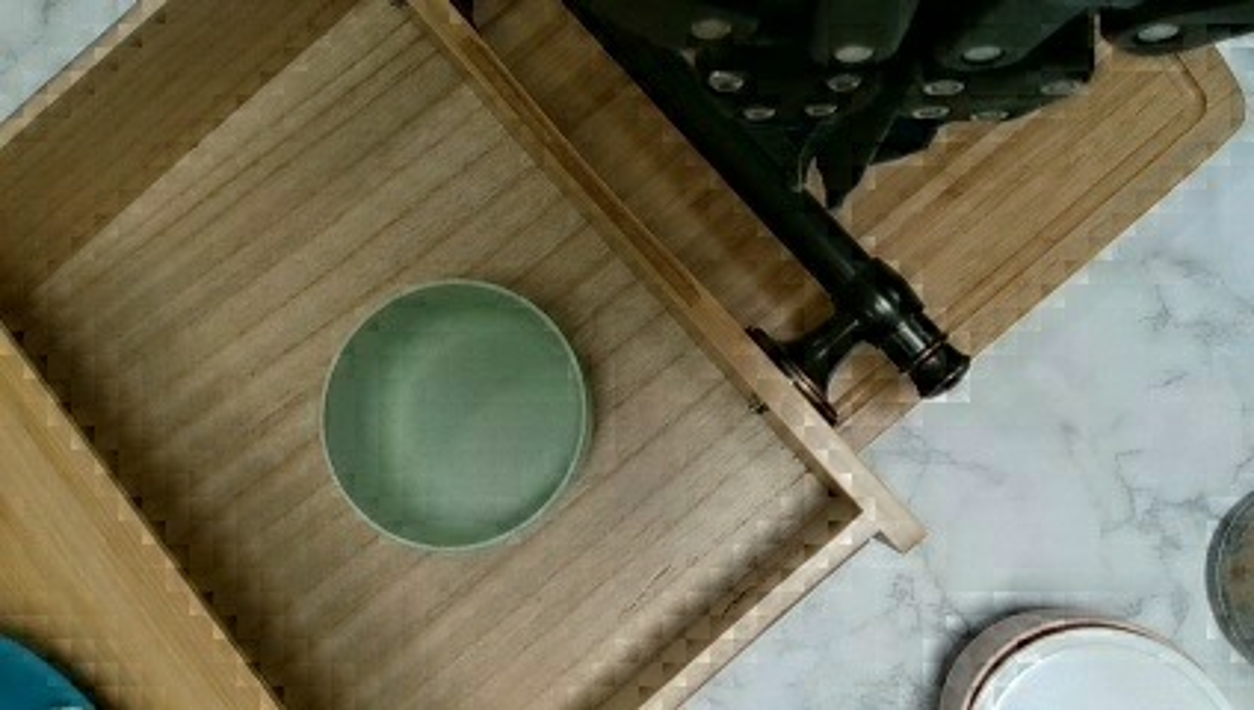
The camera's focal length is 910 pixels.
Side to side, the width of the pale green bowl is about 114 millimeters.
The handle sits 361 millimeters from the camera.
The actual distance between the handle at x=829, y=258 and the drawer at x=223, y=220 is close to 295 millimeters.
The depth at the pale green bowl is 422 millimeters.
